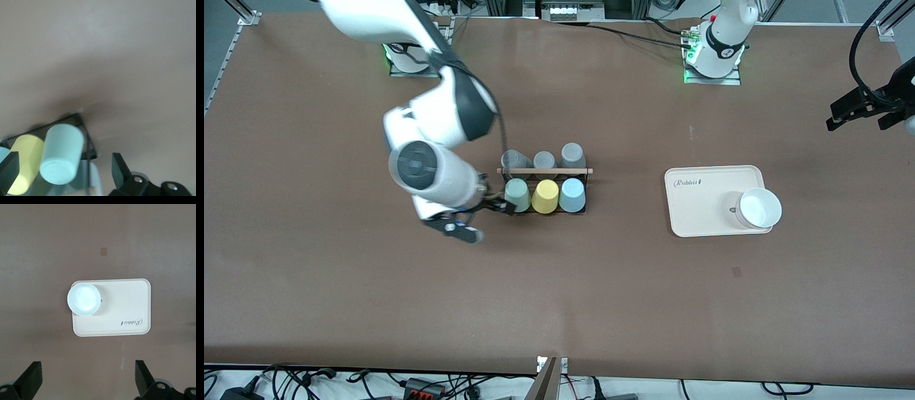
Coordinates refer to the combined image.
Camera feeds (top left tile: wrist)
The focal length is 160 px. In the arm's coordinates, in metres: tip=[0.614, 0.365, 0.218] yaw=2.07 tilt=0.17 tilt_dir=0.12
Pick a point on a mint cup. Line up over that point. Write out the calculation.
Mint cup: pixel (62, 155)
Going straight down, the gripper lands at: (77, 98)
Offset right in the picture: about -0.017 m
Offset up in the picture: about -0.049 m
Picture right, in the arm's axes = (cos(yaw), sin(yaw)) = (cos(2.07), sin(2.07)) = (-0.479, 0.878)
Picture up, in the arm's axes = (-sin(yaw), cos(yaw)) = (-0.878, -0.479)
Move = offset right * picture right + offset up * picture up = -0.017 * (-0.479, 0.878) + (-0.049) * (-0.878, -0.479) = (0.051, 0.009) m
New position = tip + move = (0.614, 0.365) + (0.051, 0.009) = (0.665, 0.374) m
Length of the move = sqrt(0.051^2 + 0.009^2) = 0.052 m
Lined up before the move (within 0.02 m)? 0.052 >= 0.02, so no
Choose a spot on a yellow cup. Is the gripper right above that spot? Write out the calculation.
Yellow cup: pixel (27, 157)
Going straight down, the gripper lands at: (77, 98)
Offset right in the picture: about -0.083 m
Offset up in the picture: about -0.073 m
Picture right, in the arm's axes = (cos(yaw), sin(yaw)) = (cos(2.07), sin(2.07)) = (-0.479, 0.878)
Picture up, in the arm's axes = (-sin(yaw), cos(yaw)) = (-0.878, -0.479)
Move = offset right * picture right + offset up * picture up = -0.083 * (-0.479, 0.878) + (-0.073) * (-0.878, -0.479) = (0.104, -0.038) m
New position = tip + move = (0.614, 0.365) + (0.104, -0.038) = (0.718, 0.327) m
Length of the move = sqrt(0.104^2 + (-0.038)^2) = 0.111 m
Lined up (within 0.02 m)? 0.111 >= 0.02, so no
